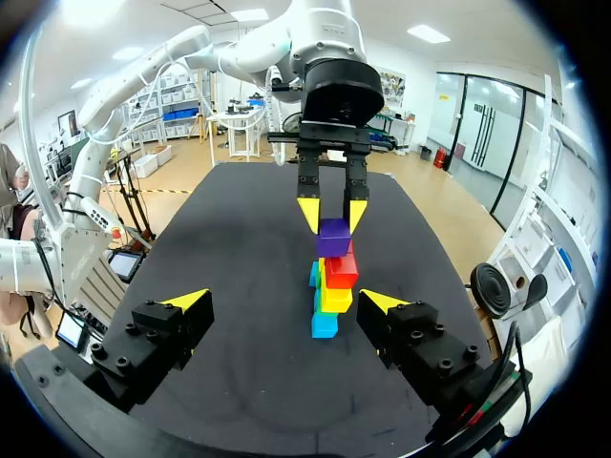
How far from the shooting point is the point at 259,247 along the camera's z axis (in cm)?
38.6

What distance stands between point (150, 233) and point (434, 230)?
103.00 inches

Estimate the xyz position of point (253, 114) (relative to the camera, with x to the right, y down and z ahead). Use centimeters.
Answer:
(-45.5, -125.0, 208.3)

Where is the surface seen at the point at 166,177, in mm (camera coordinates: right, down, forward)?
(-1693, -598, 2291)

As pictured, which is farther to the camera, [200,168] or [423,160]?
[423,160]

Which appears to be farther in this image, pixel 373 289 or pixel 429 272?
pixel 429 272

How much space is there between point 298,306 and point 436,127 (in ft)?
17.34

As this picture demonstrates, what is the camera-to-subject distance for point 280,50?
0.19 metres

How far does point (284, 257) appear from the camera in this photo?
371mm

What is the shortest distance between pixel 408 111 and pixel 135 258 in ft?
17.46

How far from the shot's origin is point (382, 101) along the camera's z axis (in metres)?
0.13

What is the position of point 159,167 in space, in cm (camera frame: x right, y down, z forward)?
(-208.0, -86.2, 259.0)

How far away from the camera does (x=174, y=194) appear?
77.28 inches

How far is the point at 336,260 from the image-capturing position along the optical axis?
0.21m

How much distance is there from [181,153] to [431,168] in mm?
4851

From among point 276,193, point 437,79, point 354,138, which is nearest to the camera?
point 354,138

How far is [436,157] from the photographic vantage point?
3540 millimetres

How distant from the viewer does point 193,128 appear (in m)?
3.72

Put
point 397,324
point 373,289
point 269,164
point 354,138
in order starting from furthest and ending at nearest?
point 269,164, point 373,289, point 354,138, point 397,324

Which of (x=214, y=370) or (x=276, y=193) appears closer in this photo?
(x=214, y=370)

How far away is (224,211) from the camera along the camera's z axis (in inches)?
18.62

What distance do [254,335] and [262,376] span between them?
62 mm

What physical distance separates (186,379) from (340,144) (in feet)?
1.14
